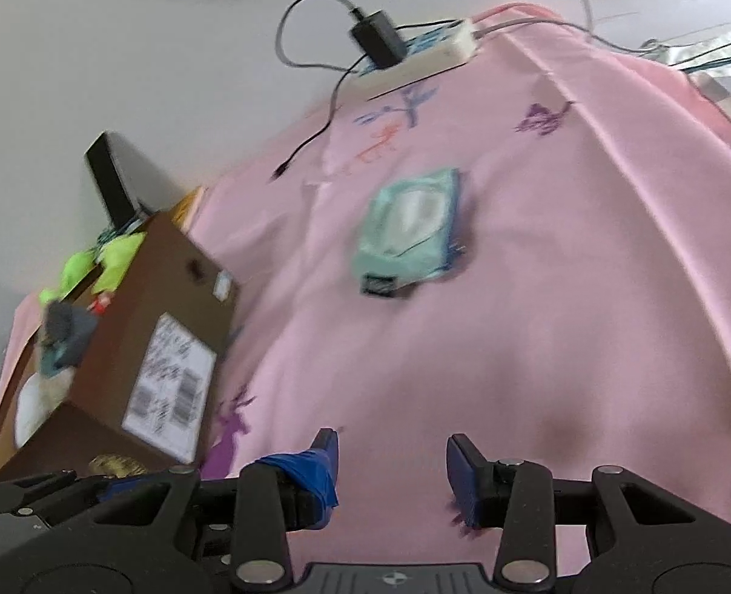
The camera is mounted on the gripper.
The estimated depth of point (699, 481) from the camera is 0.12 m.
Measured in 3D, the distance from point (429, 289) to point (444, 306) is 0.02 m.
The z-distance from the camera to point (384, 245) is 0.30 m.
